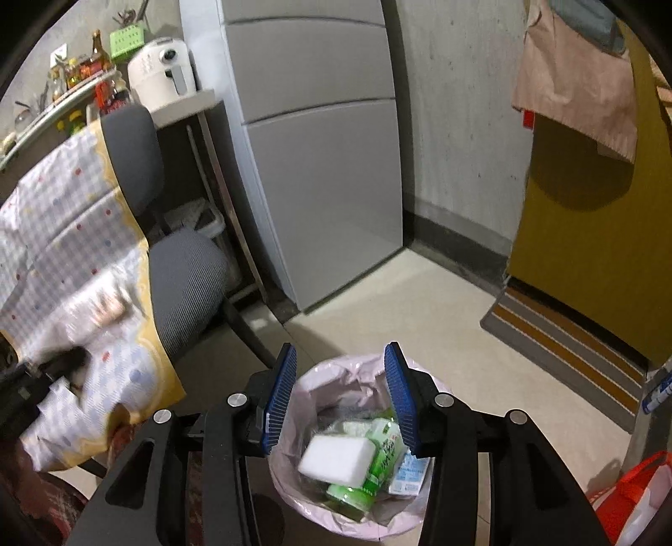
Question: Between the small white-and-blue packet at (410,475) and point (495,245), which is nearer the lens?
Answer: the small white-and-blue packet at (410,475)

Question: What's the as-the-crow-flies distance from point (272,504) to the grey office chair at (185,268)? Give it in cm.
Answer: around 53.4 centimetres

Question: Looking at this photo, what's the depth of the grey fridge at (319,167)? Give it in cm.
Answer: around 62.3 centimetres

